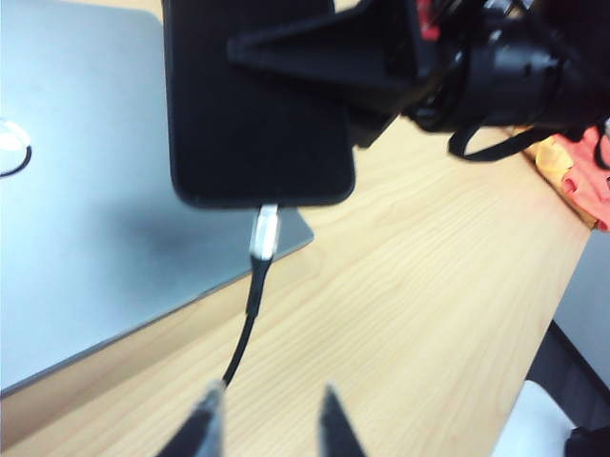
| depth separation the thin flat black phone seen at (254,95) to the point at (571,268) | 422 millimetres |
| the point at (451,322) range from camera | 380 millimetres |
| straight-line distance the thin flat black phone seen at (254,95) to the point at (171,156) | 45 millimetres |
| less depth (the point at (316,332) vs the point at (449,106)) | the point at (449,106) |
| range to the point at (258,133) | 186 millimetres |
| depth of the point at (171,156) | 177 millimetres |
